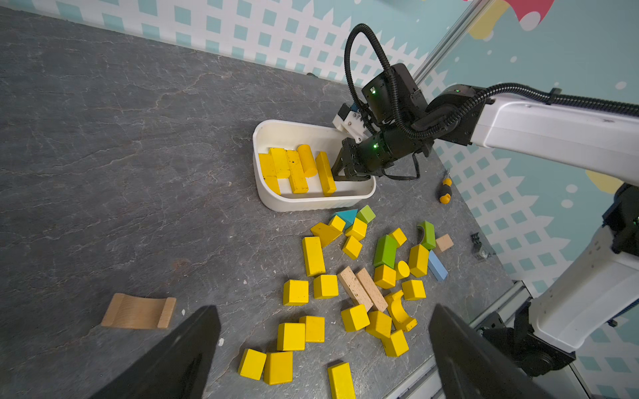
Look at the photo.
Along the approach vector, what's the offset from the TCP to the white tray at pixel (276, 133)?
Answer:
14.4 in
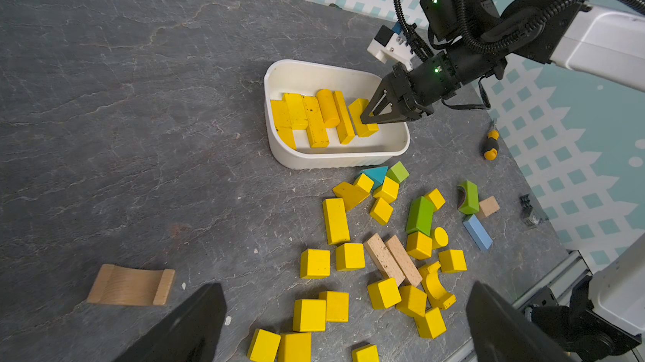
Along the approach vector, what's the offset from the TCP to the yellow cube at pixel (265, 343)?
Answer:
3.6 in
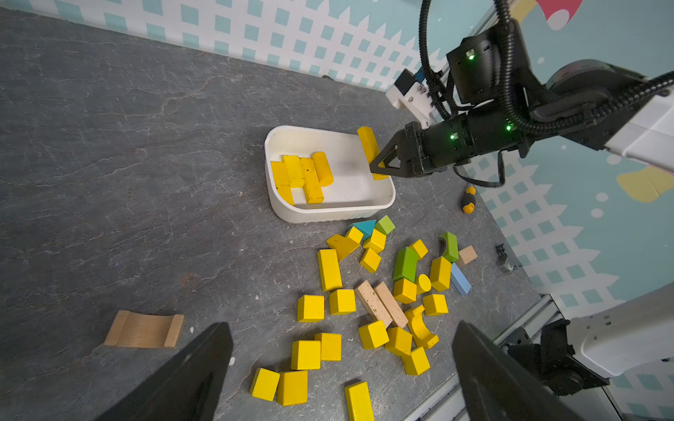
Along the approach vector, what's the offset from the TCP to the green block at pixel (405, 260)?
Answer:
11.4 in
